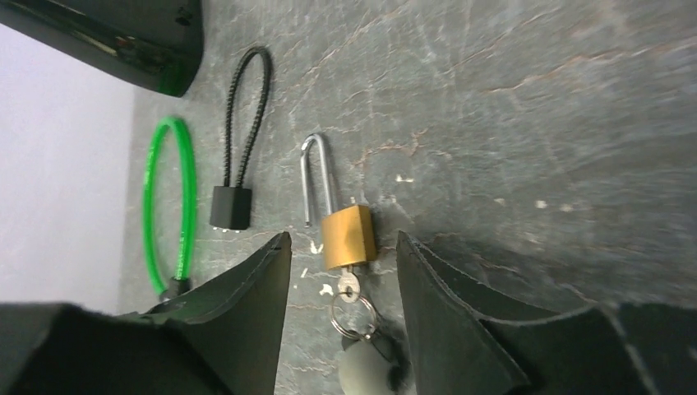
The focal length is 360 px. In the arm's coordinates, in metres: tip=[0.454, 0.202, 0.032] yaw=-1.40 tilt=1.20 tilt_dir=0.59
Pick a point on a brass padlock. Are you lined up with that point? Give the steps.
Brass padlock: at (347, 224)
Where the gripper would land, going straight down: (365, 239)
Offset right in the image: about -0.010 m
Offset up in the image: about 0.008 m
Image right, in the arm's axes = (cos(yaw), sin(yaw)) = (cos(-1.40), sin(-1.40)) = (0.170, -0.985)
Image up, in the arm's axes = (-sin(yaw), cos(yaw)) = (0.985, 0.170)
Move = offset right * image right + offset up * image up = -0.010 * (0.170, -0.985) + 0.008 * (0.985, 0.170) = (0.006, 0.011) m
New position = tip + move = (0.454, 0.202) + (0.006, 0.011) = (0.460, 0.213) m
Length of the move = sqrt(0.006^2 + 0.011^2) = 0.013 m
Lined up (within 0.02 m)? 0.013 < 0.02, so yes
